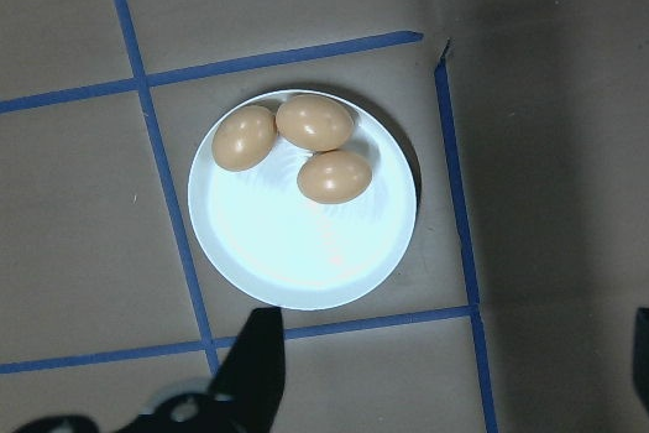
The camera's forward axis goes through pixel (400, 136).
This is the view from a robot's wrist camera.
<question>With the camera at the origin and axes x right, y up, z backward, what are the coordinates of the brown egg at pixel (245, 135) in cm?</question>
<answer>[-11.6, 0.1, -42.7]</answer>
